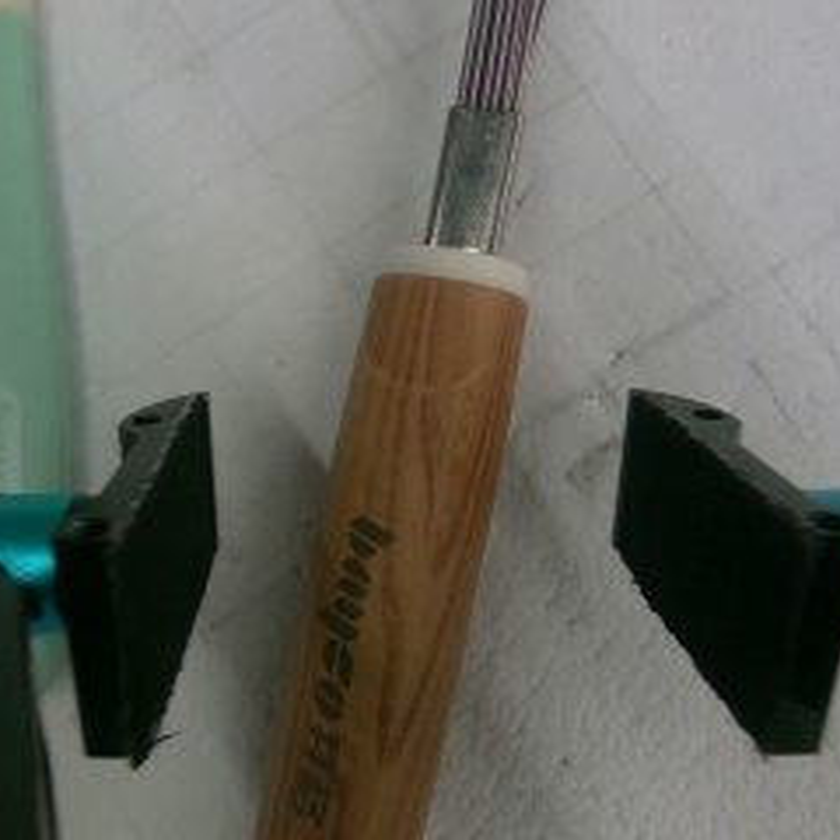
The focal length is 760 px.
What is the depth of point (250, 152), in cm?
11.7
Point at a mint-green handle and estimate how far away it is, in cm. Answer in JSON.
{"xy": [12, 341], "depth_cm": 11.1}
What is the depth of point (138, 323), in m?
0.116
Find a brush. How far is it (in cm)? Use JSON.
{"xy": [418, 449], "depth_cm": 9.1}
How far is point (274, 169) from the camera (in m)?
0.117
